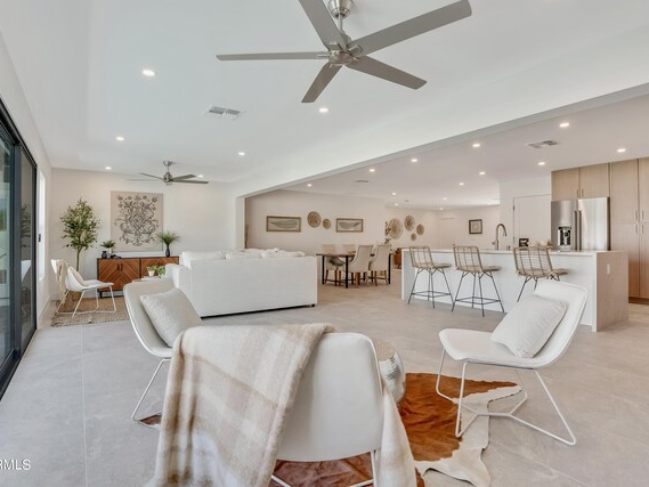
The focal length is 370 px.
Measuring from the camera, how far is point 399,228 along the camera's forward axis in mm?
14188

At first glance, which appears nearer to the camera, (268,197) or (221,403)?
(221,403)

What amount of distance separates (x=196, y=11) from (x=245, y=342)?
224cm

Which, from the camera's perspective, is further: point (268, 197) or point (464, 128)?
point (268, 197)

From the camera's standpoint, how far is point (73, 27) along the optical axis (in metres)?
2.51

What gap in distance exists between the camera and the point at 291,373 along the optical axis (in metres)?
1.09

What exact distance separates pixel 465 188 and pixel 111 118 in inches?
318

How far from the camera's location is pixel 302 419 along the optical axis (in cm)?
116

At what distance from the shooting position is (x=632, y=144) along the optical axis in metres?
5.40

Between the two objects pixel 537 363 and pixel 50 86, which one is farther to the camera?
pixel 50 86

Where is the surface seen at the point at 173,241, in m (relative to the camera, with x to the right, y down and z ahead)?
(-3.47, -0.05, 8.34)

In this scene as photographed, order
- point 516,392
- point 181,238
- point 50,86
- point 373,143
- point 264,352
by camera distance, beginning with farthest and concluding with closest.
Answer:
point 181,238, point 373,143, point 50,86, point 516,392, point 264,352

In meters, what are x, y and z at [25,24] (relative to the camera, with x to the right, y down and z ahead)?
(-2.05, -1.50, 2.46)

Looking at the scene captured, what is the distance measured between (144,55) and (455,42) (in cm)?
242

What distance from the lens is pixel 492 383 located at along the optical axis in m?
2.76

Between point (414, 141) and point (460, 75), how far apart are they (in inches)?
39.6

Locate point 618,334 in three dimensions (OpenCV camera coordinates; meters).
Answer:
(3.36, 1.04, 4.30)

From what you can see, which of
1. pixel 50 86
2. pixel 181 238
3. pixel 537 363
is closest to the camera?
pixel 537 363

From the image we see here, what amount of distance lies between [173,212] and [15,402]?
252 inches

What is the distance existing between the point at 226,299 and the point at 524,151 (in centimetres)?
500

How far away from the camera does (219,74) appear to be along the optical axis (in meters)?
3.25

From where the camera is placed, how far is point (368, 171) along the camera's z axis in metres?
7.34

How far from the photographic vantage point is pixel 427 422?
7.04 feet
